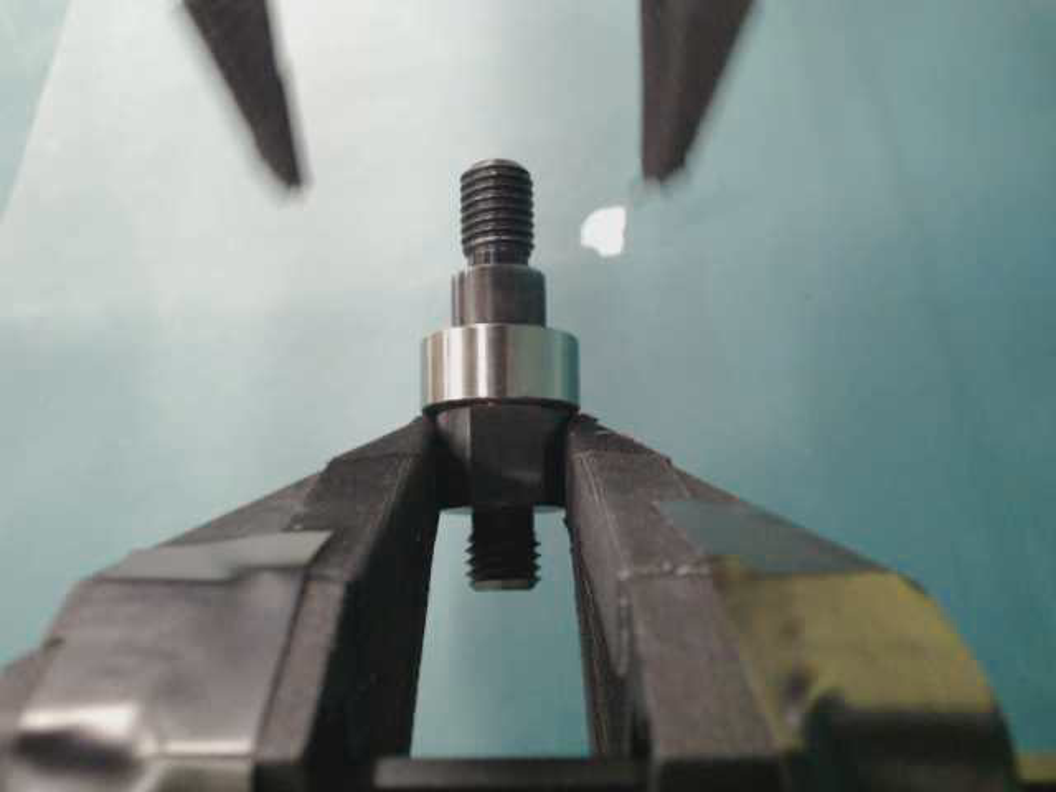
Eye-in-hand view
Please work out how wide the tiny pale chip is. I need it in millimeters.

11

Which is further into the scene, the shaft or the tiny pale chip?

tiny pale chip

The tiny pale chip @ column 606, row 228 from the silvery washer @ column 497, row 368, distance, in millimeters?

129

